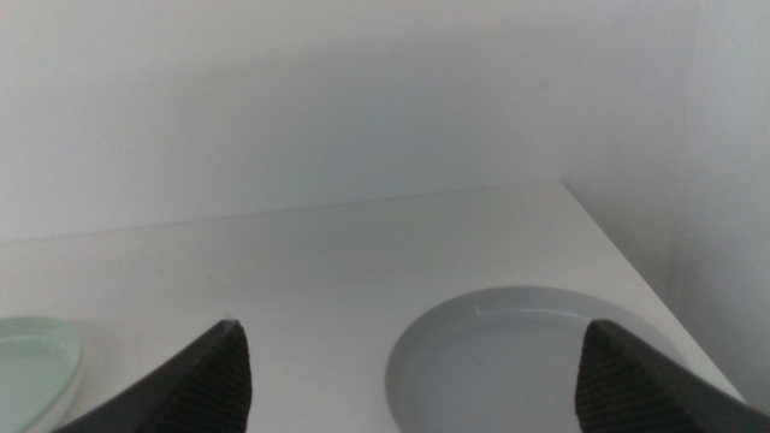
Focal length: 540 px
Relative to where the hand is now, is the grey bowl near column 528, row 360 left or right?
Going by the photo, right.

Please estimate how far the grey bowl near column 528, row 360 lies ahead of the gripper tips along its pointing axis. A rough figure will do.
It's 9 in.

